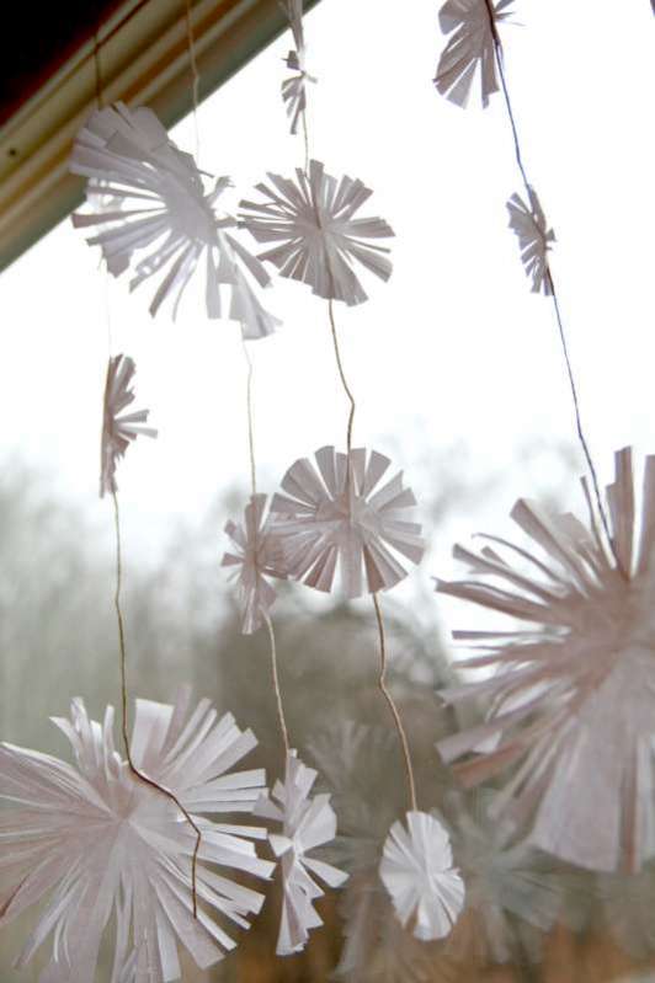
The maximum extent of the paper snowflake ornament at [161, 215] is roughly 12.5 centimetres.
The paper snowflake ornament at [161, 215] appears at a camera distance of 75.5 centimetres.
